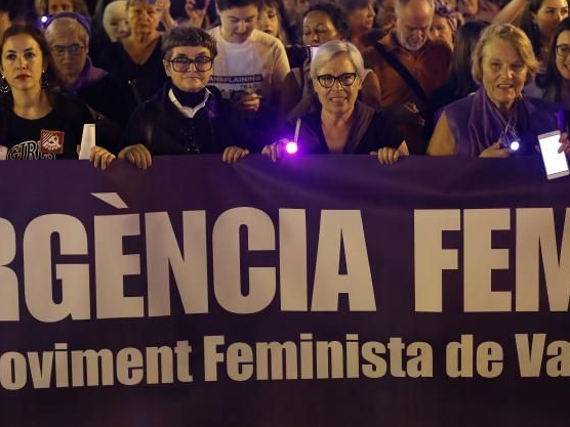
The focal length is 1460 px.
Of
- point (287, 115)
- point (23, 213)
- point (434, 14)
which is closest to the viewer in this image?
point (23, 213)

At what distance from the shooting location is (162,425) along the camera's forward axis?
17.7 ft

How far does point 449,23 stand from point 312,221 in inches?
166

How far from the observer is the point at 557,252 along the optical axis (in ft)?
17.4

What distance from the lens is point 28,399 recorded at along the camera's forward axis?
5.38 metres

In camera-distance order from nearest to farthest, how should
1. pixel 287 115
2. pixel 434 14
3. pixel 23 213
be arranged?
1. pixel 23 213
2. pixel 287 115
3. pixel 434 14

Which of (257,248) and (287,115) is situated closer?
(257,248)

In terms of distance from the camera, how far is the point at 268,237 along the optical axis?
533 centimetres

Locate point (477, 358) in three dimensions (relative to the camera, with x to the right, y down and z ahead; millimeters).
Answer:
(710, 538, 5379)

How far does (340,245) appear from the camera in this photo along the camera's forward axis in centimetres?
534

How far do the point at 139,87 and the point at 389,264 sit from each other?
314 cm

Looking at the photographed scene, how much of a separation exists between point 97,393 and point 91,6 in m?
9.28

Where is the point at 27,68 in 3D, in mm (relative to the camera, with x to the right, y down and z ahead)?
(-1069, -603, 6036)

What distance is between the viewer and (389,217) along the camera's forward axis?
533 centimetres

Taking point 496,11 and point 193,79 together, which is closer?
point 193,79

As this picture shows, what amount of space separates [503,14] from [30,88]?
3.66 metres

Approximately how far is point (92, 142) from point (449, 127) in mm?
1575

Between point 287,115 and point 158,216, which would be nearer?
point 158,216

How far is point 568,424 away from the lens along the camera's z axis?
213 inches

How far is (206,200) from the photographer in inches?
210

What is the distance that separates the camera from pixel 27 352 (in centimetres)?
535

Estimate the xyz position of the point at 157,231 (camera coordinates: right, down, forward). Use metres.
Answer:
(-0.47, 0.07, 5.32)

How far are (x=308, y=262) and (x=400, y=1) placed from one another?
3117 mm
